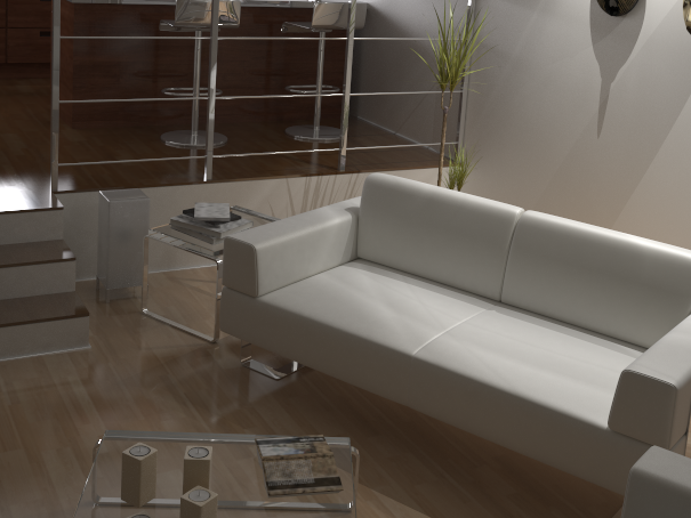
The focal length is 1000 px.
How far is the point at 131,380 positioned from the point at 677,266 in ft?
6.79

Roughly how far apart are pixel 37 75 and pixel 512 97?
3.87 metres

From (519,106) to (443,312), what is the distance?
6.06ft

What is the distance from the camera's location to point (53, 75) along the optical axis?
4.51 metres

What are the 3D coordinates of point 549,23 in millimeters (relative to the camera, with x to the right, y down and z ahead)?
(1028, -1176, 4890)

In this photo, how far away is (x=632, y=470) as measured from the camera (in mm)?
2440

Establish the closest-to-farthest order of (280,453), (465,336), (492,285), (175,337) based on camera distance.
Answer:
(280,453) → (465,336) → (492,285) → (175,337)

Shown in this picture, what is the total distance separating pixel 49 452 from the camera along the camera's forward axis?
3.46 m

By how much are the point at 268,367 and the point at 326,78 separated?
2.93 metres

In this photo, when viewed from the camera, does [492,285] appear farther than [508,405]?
Yes

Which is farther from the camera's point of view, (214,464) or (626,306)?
(626,306)

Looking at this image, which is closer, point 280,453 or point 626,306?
point 280,453

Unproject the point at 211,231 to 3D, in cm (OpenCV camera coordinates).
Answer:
(-57, -12, 430)

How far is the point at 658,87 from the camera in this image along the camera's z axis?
4302mm

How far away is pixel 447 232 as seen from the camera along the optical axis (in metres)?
3.98

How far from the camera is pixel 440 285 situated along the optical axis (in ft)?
13.1

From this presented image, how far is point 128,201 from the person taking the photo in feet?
14.9

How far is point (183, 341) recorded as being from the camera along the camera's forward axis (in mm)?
4321

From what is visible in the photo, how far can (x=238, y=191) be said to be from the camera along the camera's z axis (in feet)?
16.8

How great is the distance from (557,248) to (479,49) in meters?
2.06

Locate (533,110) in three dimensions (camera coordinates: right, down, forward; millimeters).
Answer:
(972, -763, 5086)

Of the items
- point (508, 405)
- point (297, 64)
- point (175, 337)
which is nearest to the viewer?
point (508, 405)

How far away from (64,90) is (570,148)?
3074 mm
